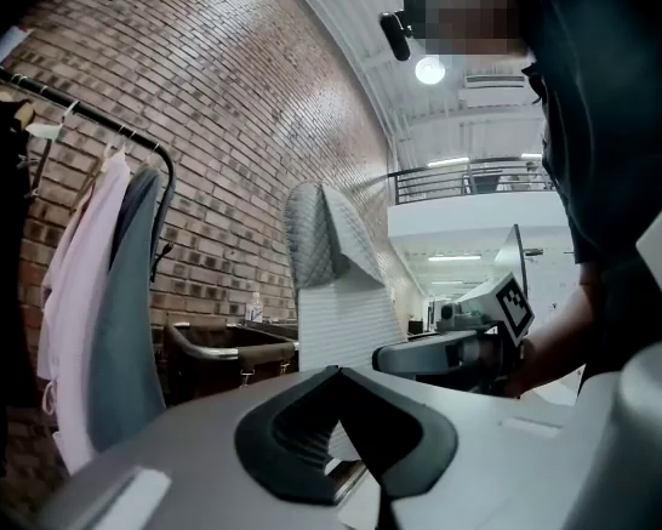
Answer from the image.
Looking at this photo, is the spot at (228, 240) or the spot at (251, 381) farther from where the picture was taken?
The spot at (228, 240).
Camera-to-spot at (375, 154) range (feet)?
10 ft.
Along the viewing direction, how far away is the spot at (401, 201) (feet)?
11 ft.
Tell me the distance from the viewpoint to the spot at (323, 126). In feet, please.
5 ft.
